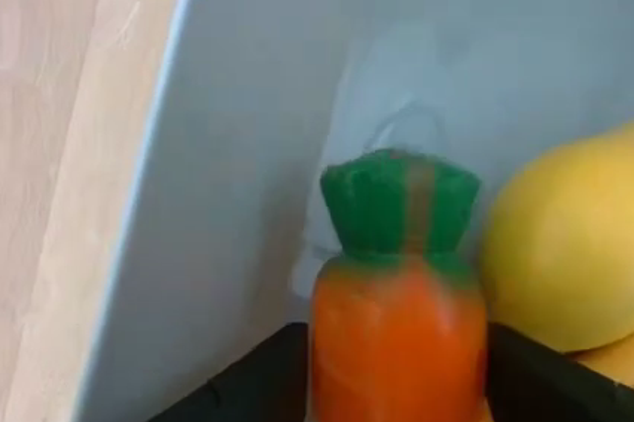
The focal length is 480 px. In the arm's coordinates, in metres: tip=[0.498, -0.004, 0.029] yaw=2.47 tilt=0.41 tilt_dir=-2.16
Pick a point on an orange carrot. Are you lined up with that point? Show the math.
Orange carrot: pixel (395, 387)
Where the gripper would land: (400, 348)
Offset right in the picture ≈ -0.002 m
Offset up in the picture ≈ -0.004 m
Picture right, in the arm's axes = (cos(yaw), sin(yaw)) = (cos(2.47), sin(2.47)) = (-0.783, 0.622)
Picture up, in the arm's axes = (-sin(yaw), cos(yaw)) = (-0.622, -0.783)
Move = offset right × picture right + offset up × picture up = -0.002 × (-0.783, 0.622) + (-0.004) × (-0.622, -0.783) = (0.004, 0.002) m
Target = tip + move = (0.498, -0.004) + (0.004, 0.002) = (0.502, -0.002) m
Length of the move = √(0.004² + 0.002²) = 0.004 m
Lined up (within 0.02 m)? 0.004 < 0.02, so yes
